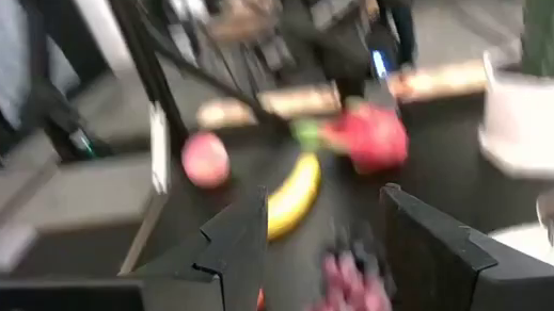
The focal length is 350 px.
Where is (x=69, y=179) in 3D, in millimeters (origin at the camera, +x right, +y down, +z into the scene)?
(-409, 47, 713)

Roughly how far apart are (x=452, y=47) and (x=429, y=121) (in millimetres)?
2490

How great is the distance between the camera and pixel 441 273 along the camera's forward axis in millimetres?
68

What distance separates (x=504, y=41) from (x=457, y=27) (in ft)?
1.82

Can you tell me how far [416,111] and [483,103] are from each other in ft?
0.39

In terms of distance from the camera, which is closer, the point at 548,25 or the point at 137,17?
the point at 548,25

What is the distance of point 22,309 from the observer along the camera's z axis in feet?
0.12

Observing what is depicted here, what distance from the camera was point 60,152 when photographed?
0.74m

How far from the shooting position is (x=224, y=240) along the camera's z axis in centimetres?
7.2

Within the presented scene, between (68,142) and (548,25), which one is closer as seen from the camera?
(548,25)

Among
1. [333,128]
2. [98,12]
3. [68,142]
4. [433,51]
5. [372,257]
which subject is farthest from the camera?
[98,12]

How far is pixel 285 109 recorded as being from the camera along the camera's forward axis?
73.3 cm

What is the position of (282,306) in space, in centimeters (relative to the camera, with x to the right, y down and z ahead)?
(0.7, 16.7, 38.9)

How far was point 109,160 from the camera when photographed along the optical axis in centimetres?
74.6

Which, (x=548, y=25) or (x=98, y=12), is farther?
(x=98, y=12)

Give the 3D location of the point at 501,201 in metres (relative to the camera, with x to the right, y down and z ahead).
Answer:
(0.291, 0.060, 0.433)

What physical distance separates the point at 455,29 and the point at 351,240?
3.27 m

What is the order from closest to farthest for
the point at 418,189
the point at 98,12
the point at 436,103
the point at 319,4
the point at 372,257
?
the point at 319,4
the point at 372,257
the point at 418,189
the point at 436,103
the point at 98,12

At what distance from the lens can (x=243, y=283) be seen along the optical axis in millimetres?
79

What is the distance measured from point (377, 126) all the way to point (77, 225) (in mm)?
503

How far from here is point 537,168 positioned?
17.85 inches

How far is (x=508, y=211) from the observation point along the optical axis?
1.374 feet

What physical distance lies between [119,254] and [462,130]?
22.55 inches
